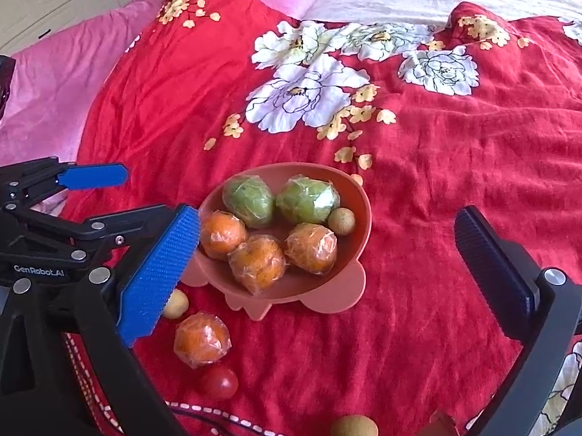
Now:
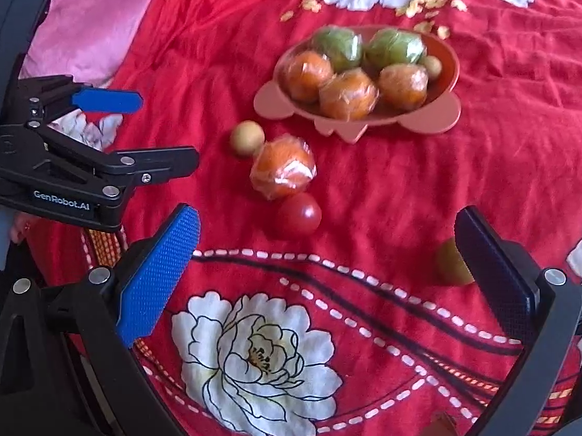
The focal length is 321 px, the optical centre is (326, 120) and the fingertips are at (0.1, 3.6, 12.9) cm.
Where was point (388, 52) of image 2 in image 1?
[296, 211]
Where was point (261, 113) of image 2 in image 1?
[181, 279]
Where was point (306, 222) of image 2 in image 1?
[224, 390]
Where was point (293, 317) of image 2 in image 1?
out of view
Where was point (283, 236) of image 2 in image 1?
[210, 397]
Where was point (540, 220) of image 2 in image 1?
[439, 396]
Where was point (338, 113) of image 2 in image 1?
[247, 285]
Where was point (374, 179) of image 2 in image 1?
[280, 355]
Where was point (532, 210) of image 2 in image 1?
[431, 388]
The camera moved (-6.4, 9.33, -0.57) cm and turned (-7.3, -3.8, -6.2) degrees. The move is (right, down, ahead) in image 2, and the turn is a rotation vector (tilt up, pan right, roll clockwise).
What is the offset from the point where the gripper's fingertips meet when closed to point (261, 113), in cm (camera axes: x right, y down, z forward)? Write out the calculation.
In image 1: (181, 279)
Lens distortion: too large to triangulate
Depth ≈ 24.6 cm
Right of the camera = (x − centre x) × depth ÷ focal length = (261 − 326) × 24.6 ÷ 321 = -5.0 cm
Down from the camera = (y − centre y) × depth ÷ focal length = (113 − 120) × 24.6 ÷ 321 = -0.5 cm
Offset = (right, down, depth) − fingertips = (-5.0, -0.5, 24.6) − (0.1, 3.6, 12.9) = (-5.1, -4.1, 11.7) cm
If I closed now, would that point be between the fingertips? no
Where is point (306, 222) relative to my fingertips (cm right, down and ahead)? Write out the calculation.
In image 1: (224, 390)
Lens distortion: too large to triangulate
Depth ≈ 17.7 cm
Right of the camera ≈ -1.1 cm
Down from the camera ≈ 5.8 cm
Offset = (right, down, depth) − fingertips = (-1.1, 5.8, 17.7) − (0.1, 3.6, 12.9) = (-1.2, 2.2, 4.8) cm
If I closed now, would that point be between the fingertips? no
